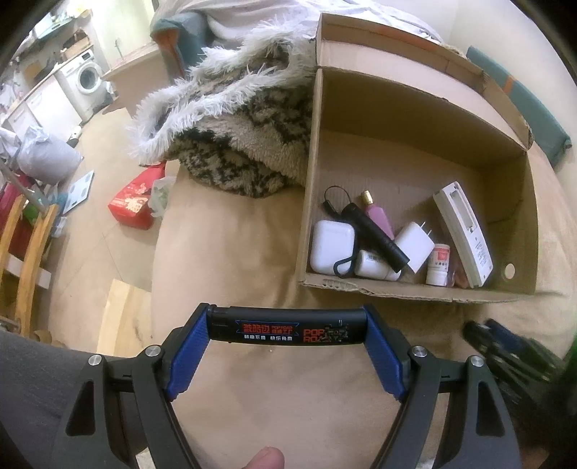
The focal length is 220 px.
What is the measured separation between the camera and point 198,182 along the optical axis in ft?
0.91

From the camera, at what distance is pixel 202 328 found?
9.4 centimetres

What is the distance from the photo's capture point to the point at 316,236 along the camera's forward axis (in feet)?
0.72

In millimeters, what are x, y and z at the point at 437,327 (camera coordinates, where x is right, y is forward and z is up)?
(170, 197, -93)

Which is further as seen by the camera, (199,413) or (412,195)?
(412,195)

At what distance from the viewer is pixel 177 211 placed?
0.26 m

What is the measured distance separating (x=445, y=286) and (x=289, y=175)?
218 mm

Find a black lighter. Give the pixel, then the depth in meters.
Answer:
(288, 326), 0.100 meters

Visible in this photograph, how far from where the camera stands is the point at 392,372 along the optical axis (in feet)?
0.21

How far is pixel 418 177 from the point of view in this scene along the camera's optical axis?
9.24 inches

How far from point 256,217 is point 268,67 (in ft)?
0.62

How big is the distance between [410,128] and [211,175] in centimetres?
24.7

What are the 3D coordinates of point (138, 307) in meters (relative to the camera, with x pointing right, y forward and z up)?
(-0.437, 0.531, -0.184)

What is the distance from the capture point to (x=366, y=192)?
0.23 m

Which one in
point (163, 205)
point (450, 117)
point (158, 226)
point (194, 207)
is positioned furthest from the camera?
point (158, 226)

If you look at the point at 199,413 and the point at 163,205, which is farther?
the point at 163,205

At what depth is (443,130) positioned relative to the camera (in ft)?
0.59

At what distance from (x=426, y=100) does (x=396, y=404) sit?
303mm
